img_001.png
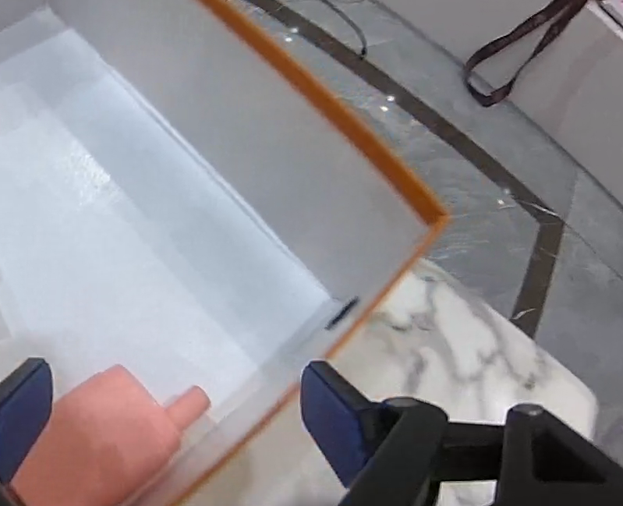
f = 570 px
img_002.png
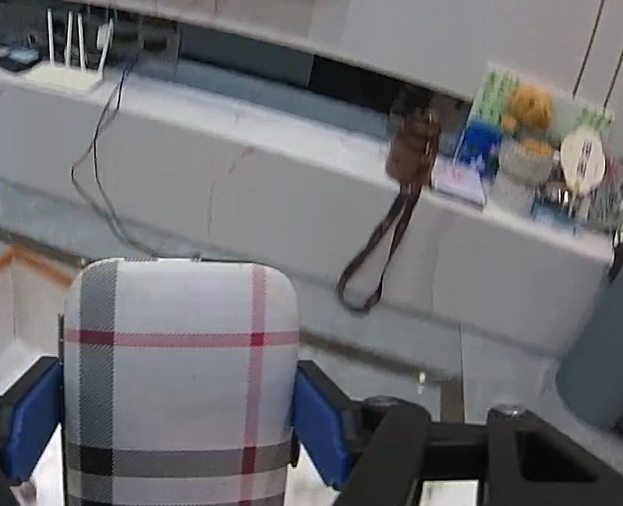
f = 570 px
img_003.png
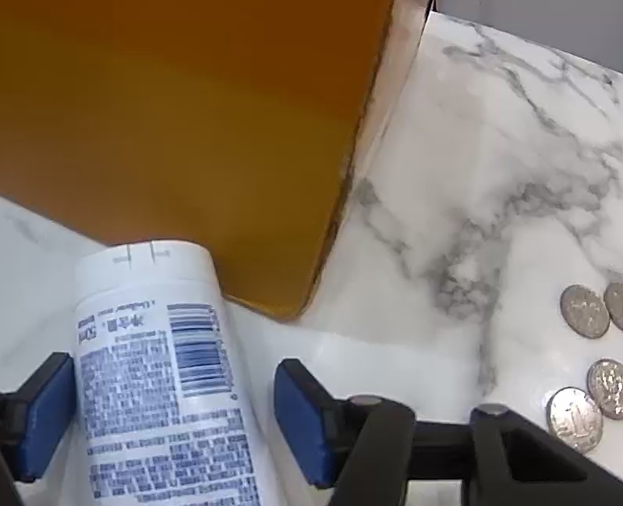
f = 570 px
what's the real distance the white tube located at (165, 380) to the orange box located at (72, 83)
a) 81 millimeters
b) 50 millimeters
a
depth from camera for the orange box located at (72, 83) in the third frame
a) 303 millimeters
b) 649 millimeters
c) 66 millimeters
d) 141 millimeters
d
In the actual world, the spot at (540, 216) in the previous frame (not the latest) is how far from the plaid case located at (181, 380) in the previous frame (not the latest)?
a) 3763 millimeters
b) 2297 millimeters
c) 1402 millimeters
c
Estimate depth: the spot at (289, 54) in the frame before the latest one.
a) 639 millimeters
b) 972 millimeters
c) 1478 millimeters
c
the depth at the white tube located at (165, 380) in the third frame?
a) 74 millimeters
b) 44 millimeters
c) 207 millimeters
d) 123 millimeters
d
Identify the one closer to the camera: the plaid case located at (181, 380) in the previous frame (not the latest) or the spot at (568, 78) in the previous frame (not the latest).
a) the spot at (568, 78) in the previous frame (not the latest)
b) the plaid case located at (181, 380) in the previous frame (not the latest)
b
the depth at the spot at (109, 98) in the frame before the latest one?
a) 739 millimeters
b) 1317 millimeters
b
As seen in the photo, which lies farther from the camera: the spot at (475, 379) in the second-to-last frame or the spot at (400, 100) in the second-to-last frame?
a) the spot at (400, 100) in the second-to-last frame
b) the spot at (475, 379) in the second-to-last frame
a
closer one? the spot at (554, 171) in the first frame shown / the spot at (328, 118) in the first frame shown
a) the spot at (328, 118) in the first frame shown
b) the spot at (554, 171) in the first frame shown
a
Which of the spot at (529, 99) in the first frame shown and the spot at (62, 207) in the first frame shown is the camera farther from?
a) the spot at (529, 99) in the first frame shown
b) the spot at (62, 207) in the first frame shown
a
